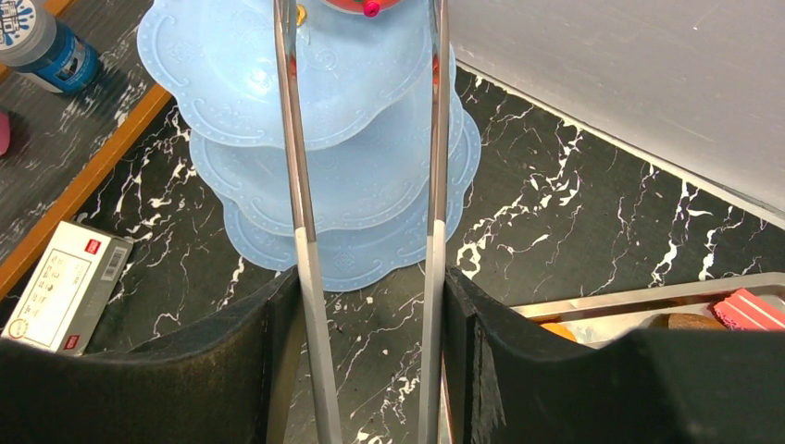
Question: Were the photo reflected across its horizontal midline, where would the blue-lidded bottle located at (44, 53) end up, left or right?
Answer: Left.

Question: Is a leftward sweep from the image centre the one that risks meeting the silver tray located at (598, 316)?
Answer: No.

